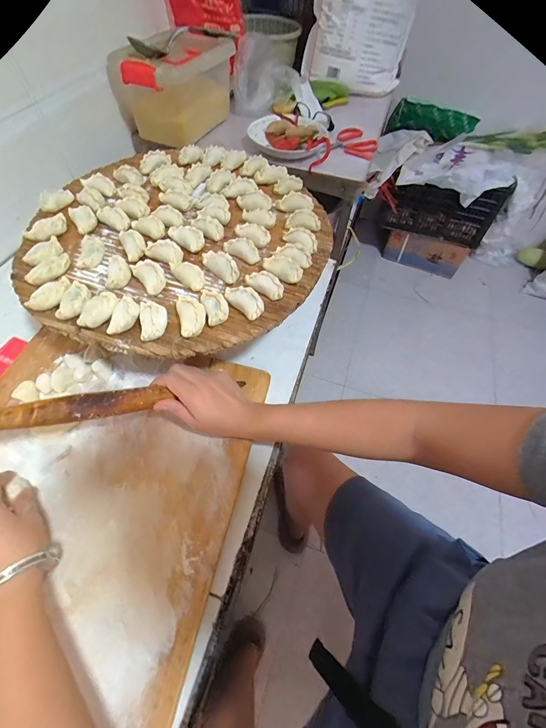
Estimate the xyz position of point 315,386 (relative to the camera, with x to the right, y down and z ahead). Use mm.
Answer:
(172, 90, 1267)

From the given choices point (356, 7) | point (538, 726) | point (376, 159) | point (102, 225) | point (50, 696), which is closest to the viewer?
point (538, 726)

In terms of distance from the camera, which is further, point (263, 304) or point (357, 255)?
point (357, 255)

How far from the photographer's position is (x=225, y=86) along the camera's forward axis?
0.86 metres

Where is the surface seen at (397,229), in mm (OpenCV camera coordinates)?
(618, -668, 1567)

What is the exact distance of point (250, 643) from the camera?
0.81 meters

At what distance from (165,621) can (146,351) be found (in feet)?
0.93

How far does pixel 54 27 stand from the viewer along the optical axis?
776 mm

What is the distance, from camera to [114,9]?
76.6cm

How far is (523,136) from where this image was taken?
1.17 m

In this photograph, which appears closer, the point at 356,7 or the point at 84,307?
the point at 84,307

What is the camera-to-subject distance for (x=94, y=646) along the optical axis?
0.31 m

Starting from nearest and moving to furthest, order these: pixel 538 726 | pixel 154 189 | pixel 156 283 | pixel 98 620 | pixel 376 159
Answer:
pixel 538 726 < pixel 98 620 < pixel 156 283 < pixel 154 189 < pixel 376 159

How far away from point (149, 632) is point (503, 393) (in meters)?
1.87

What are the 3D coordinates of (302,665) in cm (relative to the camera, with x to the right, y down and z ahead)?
(8.0, 82.4, 86.1)

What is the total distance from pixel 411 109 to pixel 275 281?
1424 mm

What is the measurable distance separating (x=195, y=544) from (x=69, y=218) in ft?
1.65

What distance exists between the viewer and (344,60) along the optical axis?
0.99m

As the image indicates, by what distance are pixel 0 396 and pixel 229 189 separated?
465 millimetres

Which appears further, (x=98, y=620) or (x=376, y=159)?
(x=376, y=159)

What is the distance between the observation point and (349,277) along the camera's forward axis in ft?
5.03

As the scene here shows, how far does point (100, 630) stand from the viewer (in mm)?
312

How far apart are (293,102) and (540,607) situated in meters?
1.20
